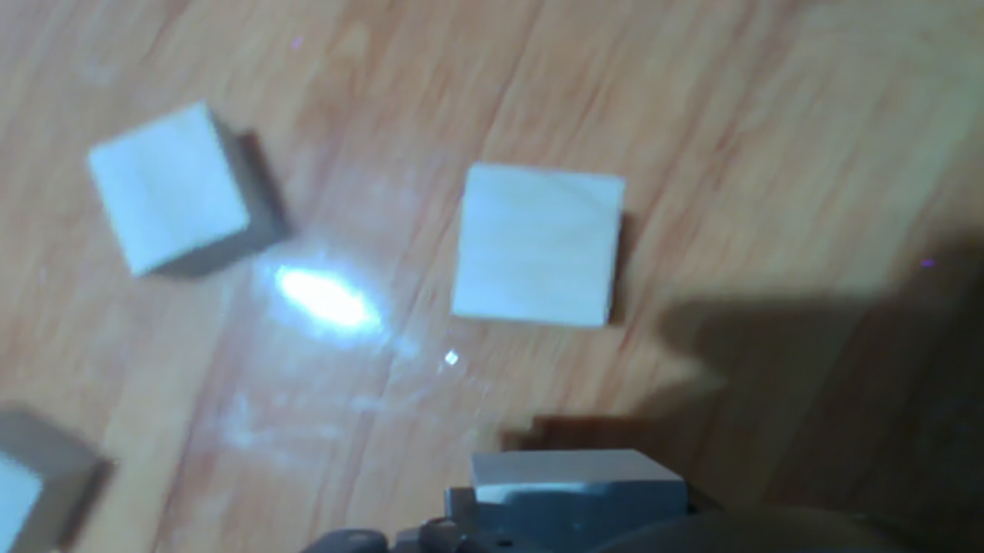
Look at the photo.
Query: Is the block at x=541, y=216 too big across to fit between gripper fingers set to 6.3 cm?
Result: Nope
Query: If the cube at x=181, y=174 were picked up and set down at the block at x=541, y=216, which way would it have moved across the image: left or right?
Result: Right
